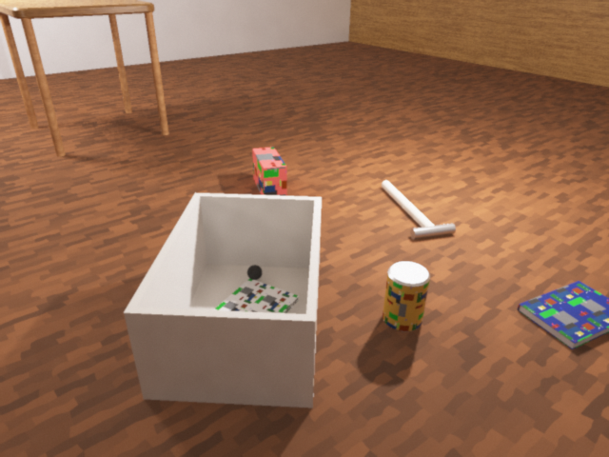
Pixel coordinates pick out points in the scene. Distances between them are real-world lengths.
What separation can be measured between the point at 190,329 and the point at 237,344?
0.220 ft

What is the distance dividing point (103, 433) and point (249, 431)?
0.681 feet

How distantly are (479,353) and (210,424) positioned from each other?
46.3 centimetres

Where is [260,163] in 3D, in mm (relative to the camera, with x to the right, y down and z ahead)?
(-123, -182, 1301)

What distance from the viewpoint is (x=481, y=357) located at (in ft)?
2.63

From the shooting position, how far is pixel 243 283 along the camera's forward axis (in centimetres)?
97.3

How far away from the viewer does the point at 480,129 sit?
1.93 metres

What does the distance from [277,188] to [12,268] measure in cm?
66.0

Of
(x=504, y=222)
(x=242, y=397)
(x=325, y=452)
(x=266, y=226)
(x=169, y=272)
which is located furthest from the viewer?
(x=504, y=222)

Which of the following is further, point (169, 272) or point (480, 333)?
point (480, 333)

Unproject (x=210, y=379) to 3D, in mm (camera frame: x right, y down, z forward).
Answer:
(-138, 222, 687)

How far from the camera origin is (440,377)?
761 mm

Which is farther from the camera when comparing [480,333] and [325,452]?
[480,333]

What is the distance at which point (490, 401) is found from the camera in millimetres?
721

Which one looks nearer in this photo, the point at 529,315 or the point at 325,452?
the point at 325,452

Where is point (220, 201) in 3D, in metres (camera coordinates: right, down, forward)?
(-0.172, -0.055, 0.954)

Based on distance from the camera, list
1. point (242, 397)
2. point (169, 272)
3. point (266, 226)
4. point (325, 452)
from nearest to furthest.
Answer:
point (325, 452), point (242, 397), point (169, 272), point (266, 226)

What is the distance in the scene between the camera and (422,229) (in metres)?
1.14

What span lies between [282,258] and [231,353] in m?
0.38

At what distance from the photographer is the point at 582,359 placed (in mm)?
801

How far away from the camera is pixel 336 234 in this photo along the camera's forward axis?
3.801 ft

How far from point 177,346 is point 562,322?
2.250ft

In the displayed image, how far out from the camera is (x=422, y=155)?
5.405ft
